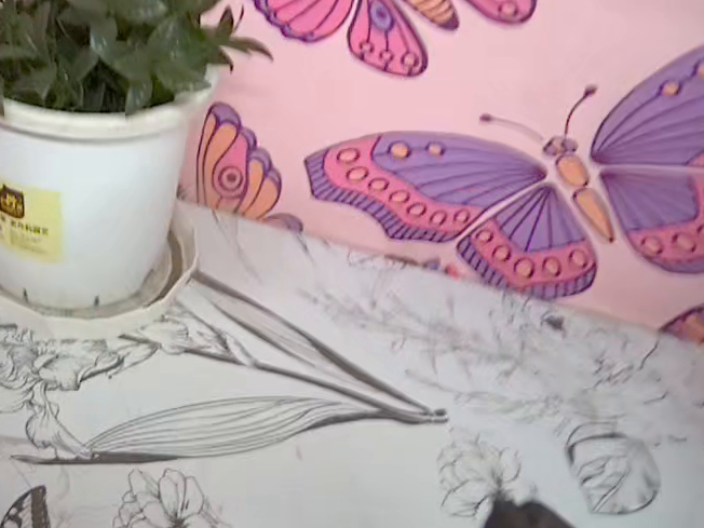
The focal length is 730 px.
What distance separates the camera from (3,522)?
1.099 feet

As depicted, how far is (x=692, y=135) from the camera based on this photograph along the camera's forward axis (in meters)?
0.550

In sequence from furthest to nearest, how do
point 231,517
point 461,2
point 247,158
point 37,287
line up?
point 247,158 > point 461,2 > point 37,287 > point 231,517

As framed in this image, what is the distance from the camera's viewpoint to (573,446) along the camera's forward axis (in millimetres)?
487

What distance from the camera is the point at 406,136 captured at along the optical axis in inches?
21.92

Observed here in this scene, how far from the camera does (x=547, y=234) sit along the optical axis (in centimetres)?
59.3

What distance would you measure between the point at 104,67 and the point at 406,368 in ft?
0.848

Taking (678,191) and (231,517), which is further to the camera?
(678,191)

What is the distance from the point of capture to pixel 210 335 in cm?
46.5

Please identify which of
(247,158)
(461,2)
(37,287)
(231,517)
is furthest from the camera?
(247,158)

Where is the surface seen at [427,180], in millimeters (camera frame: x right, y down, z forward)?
(49, -61, 575)

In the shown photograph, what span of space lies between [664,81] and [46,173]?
0.398 m

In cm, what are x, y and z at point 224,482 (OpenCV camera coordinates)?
(-6.9, 10.3, 39.1)

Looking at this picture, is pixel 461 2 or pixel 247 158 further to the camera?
pixel 247 158

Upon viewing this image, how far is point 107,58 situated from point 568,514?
32.4 cm

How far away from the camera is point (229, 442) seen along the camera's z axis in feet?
1.344

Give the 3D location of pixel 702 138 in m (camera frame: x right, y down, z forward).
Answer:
(0.217, -0.083, 0.550)

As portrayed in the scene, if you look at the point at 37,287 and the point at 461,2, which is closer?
the point at 37,287

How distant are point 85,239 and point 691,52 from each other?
39.4 centimetres

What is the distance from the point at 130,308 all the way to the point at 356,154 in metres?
0.210

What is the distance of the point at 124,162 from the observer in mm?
372

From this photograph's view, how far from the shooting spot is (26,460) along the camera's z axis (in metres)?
0.361

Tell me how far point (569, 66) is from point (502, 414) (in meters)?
0.215
